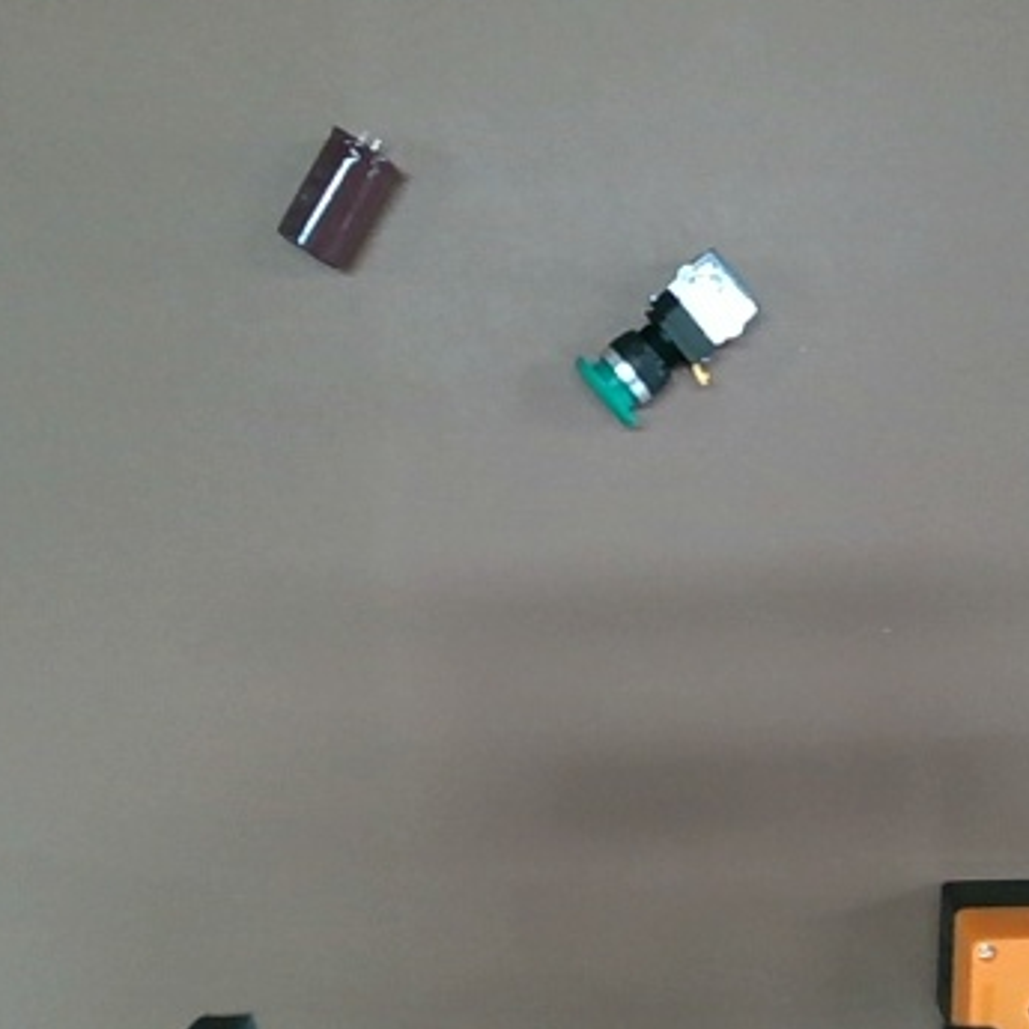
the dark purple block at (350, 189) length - 58 millimetres.
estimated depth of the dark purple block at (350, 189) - 480 millimetres.
